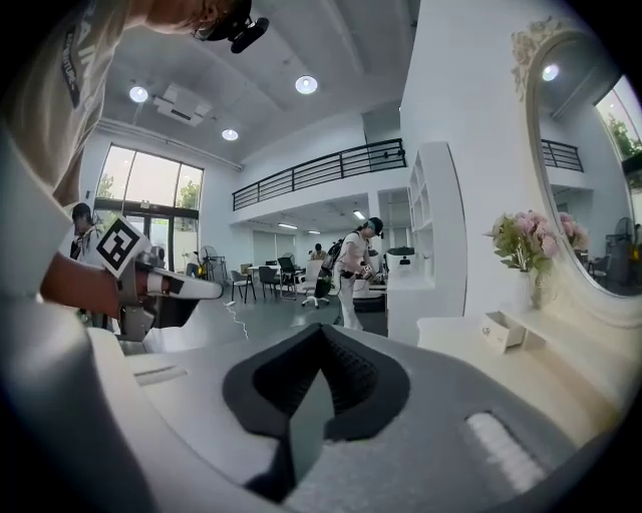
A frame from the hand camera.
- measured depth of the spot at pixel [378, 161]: 3.0 m
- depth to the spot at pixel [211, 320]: 2.0 m
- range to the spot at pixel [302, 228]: 5.3 m
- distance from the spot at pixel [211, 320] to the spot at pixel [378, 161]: 4.4 m
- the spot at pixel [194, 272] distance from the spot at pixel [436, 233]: 5.1 m
